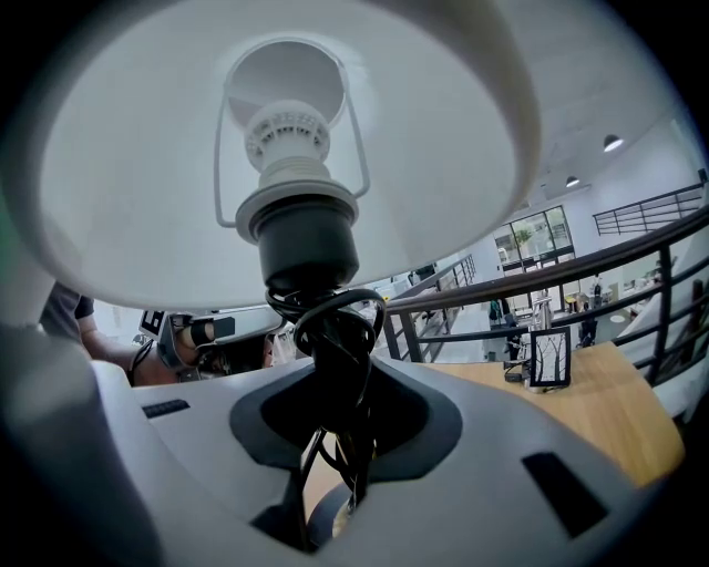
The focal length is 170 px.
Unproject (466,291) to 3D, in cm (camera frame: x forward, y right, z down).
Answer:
(66.9, 51.1, 5.2)

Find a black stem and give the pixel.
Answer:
[332,382]

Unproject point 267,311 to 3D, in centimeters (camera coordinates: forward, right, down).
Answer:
(17.7, -9.8, 3.6)

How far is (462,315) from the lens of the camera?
8.280 ft

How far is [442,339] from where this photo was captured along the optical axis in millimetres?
796

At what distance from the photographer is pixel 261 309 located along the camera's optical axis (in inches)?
6.87

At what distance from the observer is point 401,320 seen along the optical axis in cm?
92.9

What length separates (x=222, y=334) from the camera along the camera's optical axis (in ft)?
0.49

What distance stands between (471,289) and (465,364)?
0.32 m

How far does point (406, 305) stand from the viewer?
2.908 ft

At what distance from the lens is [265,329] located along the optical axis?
0.562 feet

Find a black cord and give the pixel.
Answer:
(353, 308)

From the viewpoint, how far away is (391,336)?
102.7 centimetres
